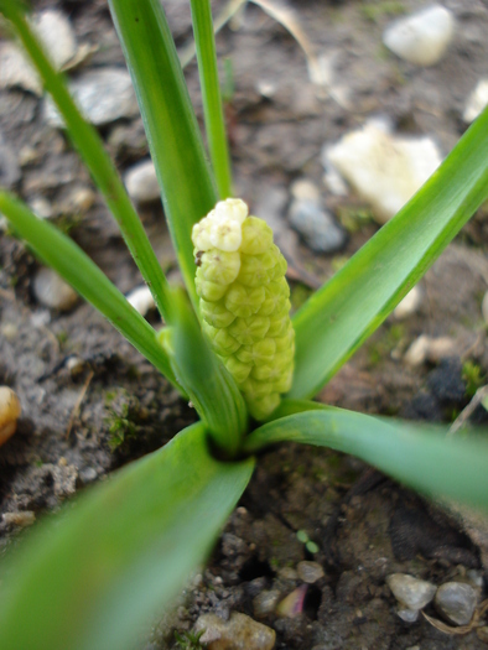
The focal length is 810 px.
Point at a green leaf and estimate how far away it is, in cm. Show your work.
Position in the image: (206, 379)
Edge pixels: (175, 294), (238, 450)
Span in pixels = √((238 − 175)² + (450 − 294)²) = 168 px
Physical span ≈ 2.1 cm
Distance from the camera = focal length × physical span ÷ span in pixels = 810 × 2.1 ÷ 168 = 10.1 cm
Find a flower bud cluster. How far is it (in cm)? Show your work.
Position in the image: (244, 303)
Edge pixels: (222, 202), (269, 412)
Span in pixels = √((269 − 222)² + (412 − 202)²) = 215 px
Physical span ≈ 2.8 cm
Distance from the camera = focal length × physical span ÷ span in pixels = 810 × 2.8 ÷ 215 = 10.5 cm
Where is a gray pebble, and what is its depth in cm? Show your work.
Position in the image: (99, 97)
Edge pixels: (45, 112), (133, 89)
Span in pixels = √((133 − 45)² + (112 − 89)²) = 91 px
Physical span ≈ 1.7 cm
Distance from the camera = focal length × physical span ÷ span in pixels = 810 × 1.7 ÷ 91 = 15.1 cm
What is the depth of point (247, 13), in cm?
17.1
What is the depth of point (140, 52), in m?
0.10
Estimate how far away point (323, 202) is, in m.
0.15
